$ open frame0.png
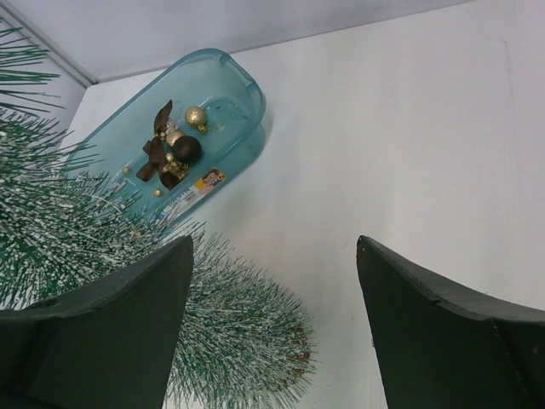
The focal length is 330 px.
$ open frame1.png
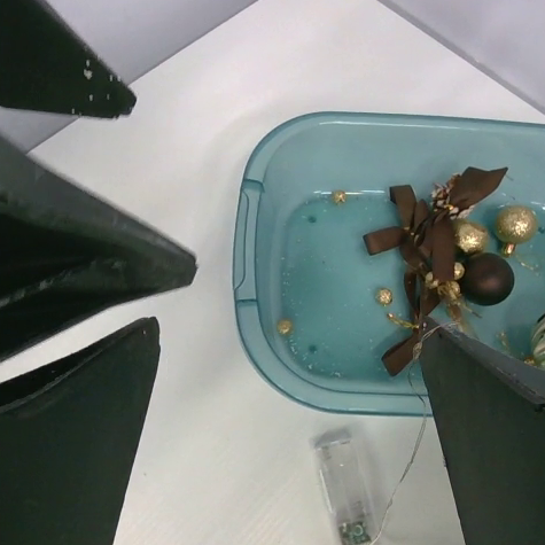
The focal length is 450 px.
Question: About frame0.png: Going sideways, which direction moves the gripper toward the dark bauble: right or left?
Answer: left

